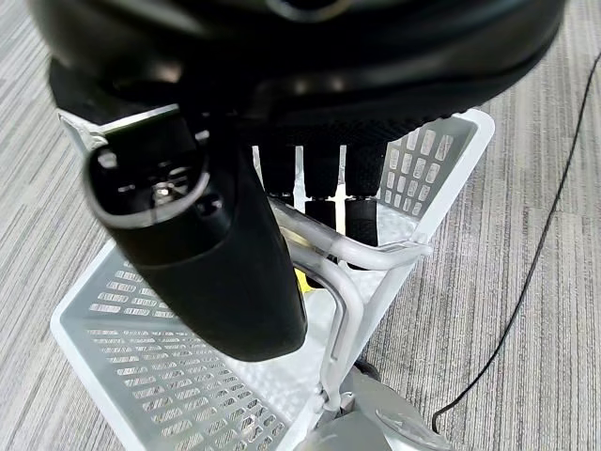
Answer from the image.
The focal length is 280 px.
From the viewpoint of this photo, pixel x=402, y=396 is 20.9 inches away.
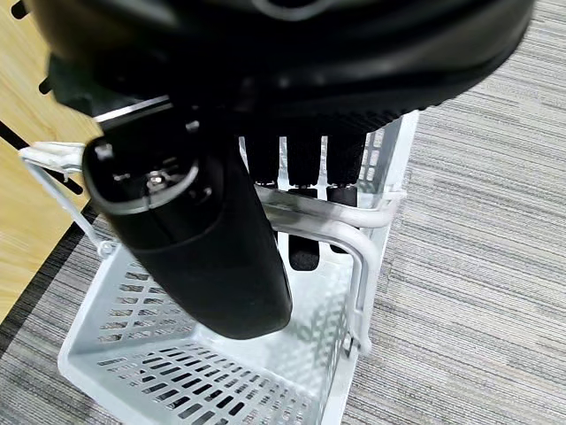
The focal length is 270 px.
From the viewpoint of this photo, pixel x=372, y=366 is 18.7 inches away.
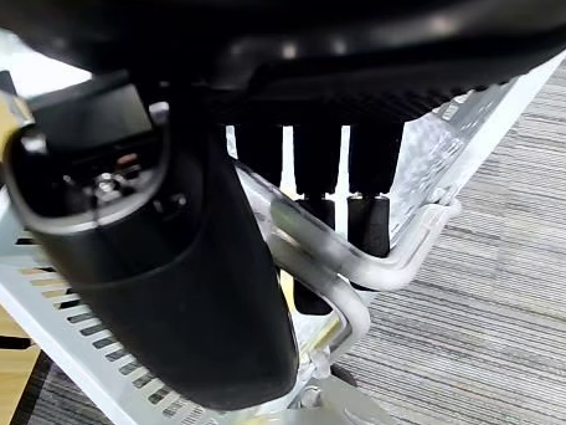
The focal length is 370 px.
From the viewpoint of this photo, pixel x=390, y=302 is 22.2 inches away.
